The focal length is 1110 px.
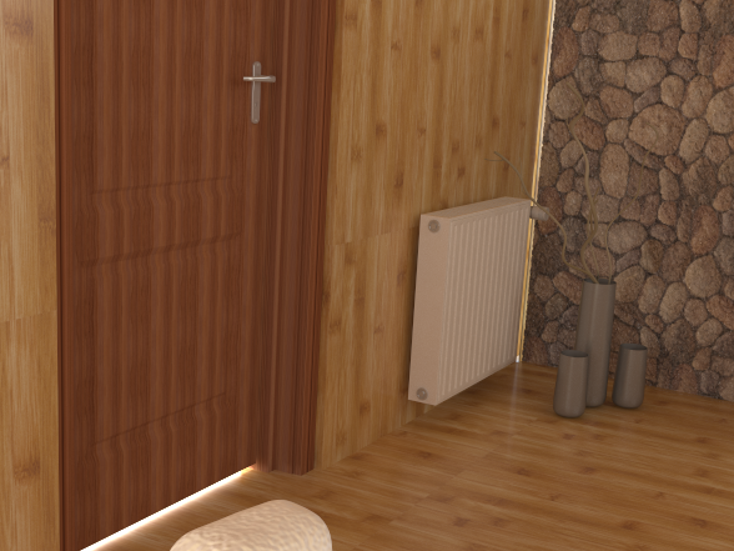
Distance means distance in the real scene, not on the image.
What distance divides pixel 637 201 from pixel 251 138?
178cm

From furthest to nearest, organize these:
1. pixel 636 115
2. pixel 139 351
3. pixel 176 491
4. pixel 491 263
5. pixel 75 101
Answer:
pixel 636 115, pixel 491 263, pixel 176 491, pixel 139 351, pixel 75 101

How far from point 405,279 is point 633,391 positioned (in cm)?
101

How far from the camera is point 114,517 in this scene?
263 centimetres

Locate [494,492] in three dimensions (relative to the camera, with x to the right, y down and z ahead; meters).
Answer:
(0.36, 0.61, 3.08)

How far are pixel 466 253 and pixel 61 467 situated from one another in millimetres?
1643

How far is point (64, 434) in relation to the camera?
2260 millimetres

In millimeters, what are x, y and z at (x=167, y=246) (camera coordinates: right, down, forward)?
(-477, -68, 2672)

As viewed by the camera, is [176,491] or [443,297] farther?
[443,297]

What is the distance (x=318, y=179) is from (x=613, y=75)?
159 centimetres

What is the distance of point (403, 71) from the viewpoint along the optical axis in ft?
10.7

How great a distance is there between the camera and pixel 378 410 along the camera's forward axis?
3.44 metres

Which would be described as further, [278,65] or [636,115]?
[636,115]

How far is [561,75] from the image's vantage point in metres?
4.19

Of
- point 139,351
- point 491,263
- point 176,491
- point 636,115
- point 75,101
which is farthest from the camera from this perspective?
point 636,115

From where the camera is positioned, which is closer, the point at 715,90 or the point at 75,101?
the point at 75,101

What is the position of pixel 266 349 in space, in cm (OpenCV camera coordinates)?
(-28, 20, 307)

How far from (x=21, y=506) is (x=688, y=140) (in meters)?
2.76

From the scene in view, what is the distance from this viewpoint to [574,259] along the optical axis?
14.0ft

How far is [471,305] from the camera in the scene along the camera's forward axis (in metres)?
3.63

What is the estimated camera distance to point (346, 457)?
3.28 m

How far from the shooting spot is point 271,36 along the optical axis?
9.56 feet

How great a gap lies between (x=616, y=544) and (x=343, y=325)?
3.16ft
